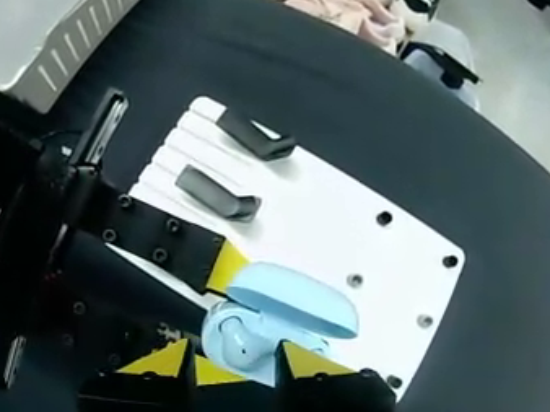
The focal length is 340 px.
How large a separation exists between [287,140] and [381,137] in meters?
0.111

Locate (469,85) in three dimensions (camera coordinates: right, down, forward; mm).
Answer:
(722, -437, 1061)

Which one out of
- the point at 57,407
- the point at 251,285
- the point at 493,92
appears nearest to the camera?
the point at 251,285

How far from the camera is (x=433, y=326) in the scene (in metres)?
0.280

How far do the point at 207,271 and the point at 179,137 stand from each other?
0.657ft

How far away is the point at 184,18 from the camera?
0.337 metres

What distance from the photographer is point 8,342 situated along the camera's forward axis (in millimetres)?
100

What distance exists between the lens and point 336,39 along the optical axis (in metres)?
0.352

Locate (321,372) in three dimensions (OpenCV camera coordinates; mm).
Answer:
(14, 46, 87)

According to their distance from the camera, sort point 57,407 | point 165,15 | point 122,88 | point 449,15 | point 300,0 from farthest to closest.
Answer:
1. point 449,15
2. point 300,0
3. point 165,15
4. point 122,88
5. point 57,407

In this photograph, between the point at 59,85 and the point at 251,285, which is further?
the point at 59,85

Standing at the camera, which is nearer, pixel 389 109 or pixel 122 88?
pixel 122 88

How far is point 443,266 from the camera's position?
29.3 cm

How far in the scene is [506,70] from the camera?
56.66 inches

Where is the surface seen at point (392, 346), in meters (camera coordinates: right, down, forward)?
(0.106, 0.121, 0.271)

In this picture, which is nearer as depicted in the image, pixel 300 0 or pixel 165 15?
pixel 165 15

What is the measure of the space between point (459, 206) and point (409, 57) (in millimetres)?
923

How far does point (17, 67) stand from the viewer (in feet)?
0.984

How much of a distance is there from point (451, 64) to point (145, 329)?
1.334 metres

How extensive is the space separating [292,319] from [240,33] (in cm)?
32.2

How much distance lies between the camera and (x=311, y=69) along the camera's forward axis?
0.336 m

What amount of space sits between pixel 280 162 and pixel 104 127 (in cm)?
18.9

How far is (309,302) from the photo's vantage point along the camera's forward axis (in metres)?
0.106
